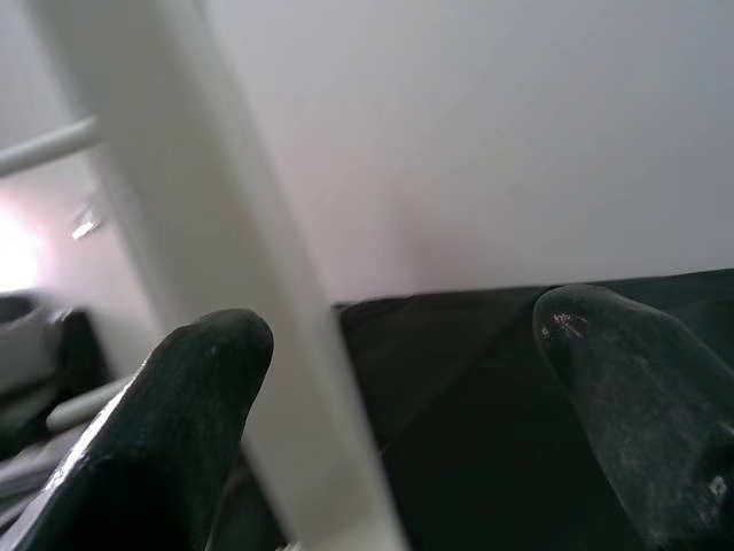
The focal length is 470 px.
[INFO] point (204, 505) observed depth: 7 centimeters
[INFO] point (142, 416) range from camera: 6 centimeters
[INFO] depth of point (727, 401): 6 centimeters
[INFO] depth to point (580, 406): 8 centimeters
